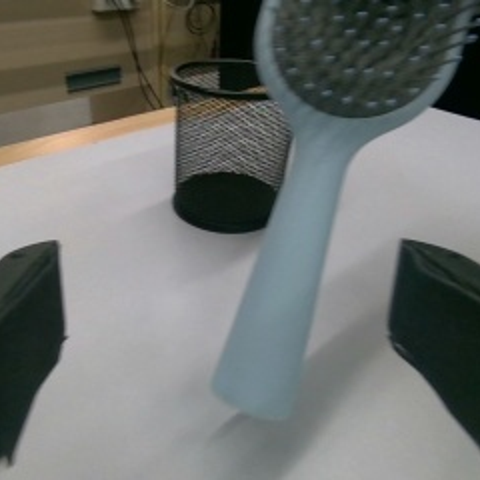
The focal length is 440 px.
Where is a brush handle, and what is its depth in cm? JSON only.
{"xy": [261, 365], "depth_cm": 14.9}
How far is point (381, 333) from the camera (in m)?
0.228
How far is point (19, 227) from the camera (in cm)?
30.9
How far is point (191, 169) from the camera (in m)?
0.298
